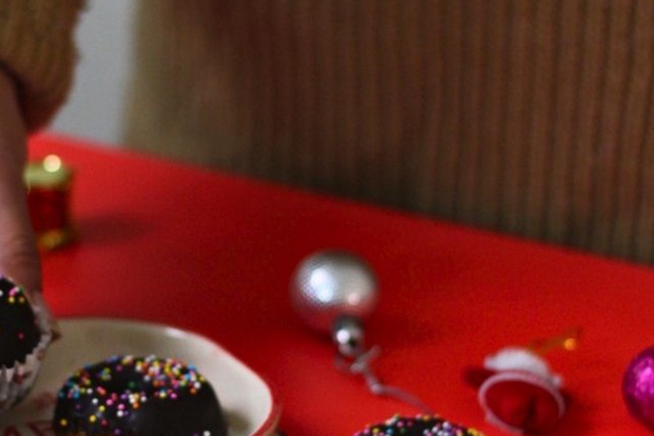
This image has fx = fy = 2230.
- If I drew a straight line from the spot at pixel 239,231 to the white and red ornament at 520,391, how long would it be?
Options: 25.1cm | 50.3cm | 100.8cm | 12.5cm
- 25.1cm
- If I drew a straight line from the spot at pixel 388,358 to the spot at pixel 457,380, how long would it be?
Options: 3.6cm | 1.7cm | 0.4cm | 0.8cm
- 3.6cm
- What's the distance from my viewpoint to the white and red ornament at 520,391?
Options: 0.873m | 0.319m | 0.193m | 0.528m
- 0.873m
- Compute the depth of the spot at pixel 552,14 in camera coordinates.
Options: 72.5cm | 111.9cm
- 111.9cm
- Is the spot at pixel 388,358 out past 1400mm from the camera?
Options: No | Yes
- No
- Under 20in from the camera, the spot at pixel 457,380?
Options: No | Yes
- No
